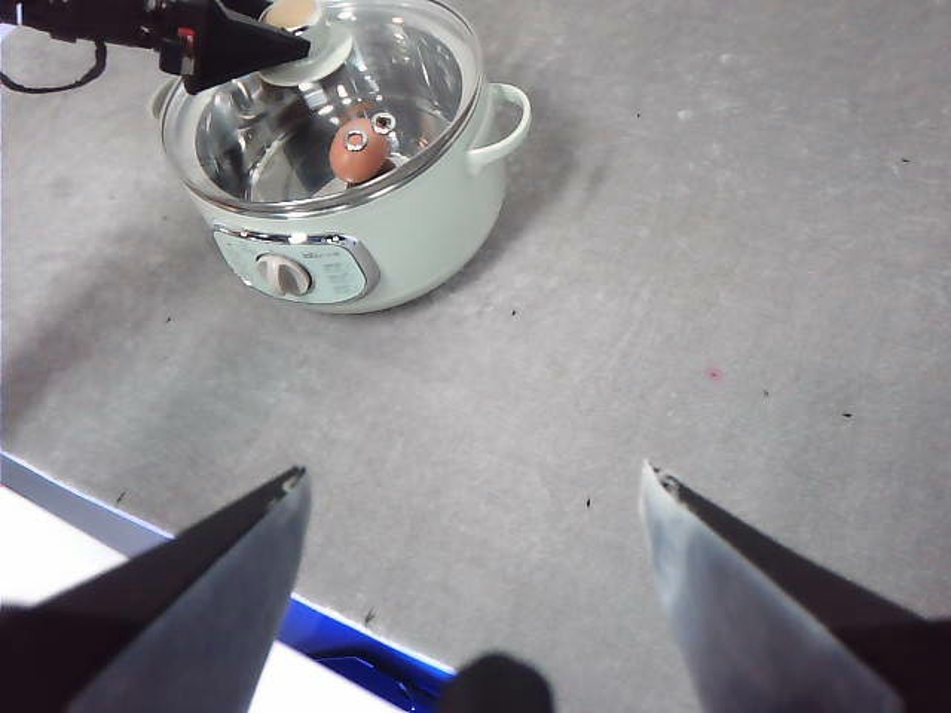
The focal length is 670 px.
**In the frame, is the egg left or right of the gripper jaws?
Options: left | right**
left

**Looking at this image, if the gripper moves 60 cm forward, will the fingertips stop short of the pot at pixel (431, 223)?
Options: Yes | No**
No

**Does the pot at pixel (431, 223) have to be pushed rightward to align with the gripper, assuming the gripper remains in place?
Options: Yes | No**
Yes

